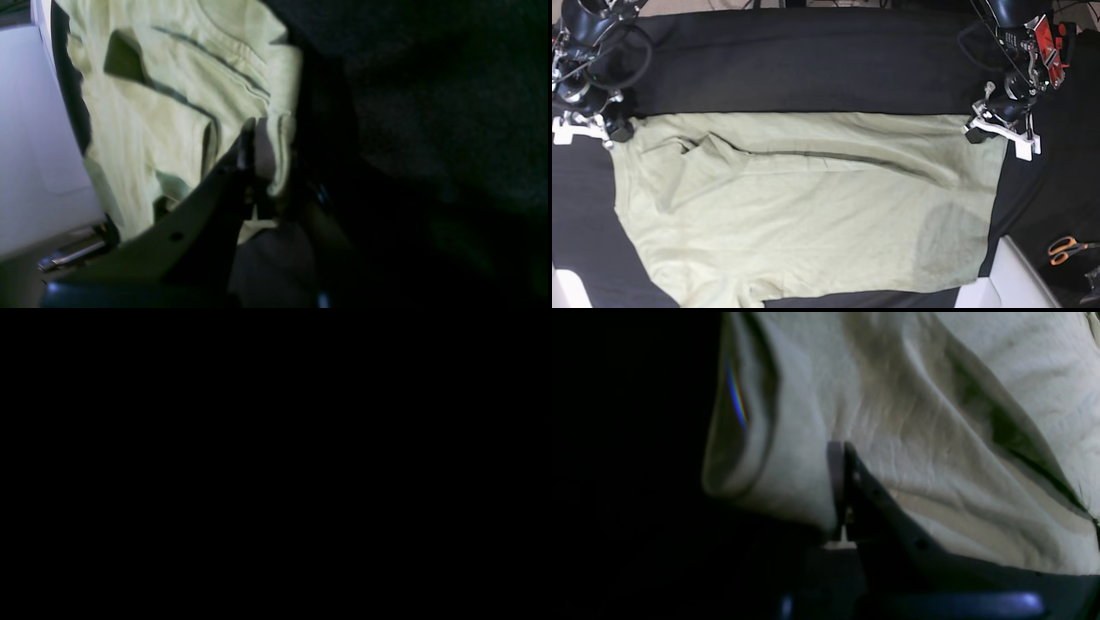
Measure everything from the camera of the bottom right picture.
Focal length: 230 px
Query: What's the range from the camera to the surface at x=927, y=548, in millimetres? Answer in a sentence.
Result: Seen from the camera, the surface at x=927, y=548 lies at a depth of 60 millimetres.
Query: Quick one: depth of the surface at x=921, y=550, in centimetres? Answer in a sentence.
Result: The surface at x=921, y=550 sits 5.9 centimetres from the camera.
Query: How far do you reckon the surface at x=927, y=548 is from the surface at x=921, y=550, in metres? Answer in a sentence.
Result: The segment joining the surface at x=927, y=548 and the surface at x=921, y=550 has a length of 0.002 metres.
